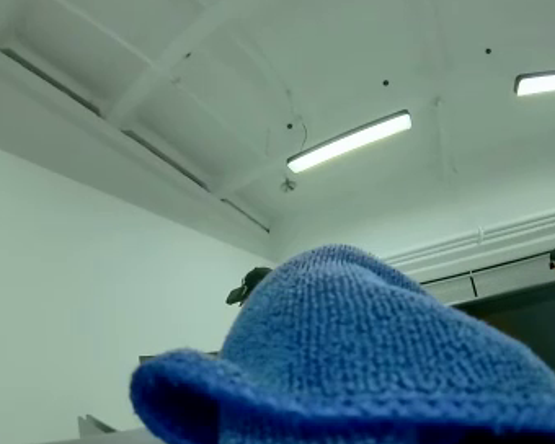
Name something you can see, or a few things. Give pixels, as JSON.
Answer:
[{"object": "cloth", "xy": [351, 379]}]

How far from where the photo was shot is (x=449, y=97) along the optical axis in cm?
219.7

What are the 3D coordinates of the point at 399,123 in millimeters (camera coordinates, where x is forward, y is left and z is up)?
(1917, -977, 860)

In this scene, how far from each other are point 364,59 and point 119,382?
3.219 meters

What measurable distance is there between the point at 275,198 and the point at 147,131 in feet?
6.124

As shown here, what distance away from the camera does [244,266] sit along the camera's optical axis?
3.051m

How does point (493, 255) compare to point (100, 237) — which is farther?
point (493, 255)

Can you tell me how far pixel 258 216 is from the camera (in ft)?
12.977

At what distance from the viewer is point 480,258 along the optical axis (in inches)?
92.07

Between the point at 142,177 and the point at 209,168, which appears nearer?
the point at 142,177

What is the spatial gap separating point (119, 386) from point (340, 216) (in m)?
3.179

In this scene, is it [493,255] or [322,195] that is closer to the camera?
[493,255]

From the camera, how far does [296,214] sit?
13.020ft

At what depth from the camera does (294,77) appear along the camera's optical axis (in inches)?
89.01

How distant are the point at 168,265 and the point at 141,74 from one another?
1.703 metres

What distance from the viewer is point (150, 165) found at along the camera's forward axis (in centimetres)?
262.9

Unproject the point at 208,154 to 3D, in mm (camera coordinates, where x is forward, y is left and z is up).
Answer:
(3049, 840, 833)

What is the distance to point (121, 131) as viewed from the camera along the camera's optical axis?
8.129 feet
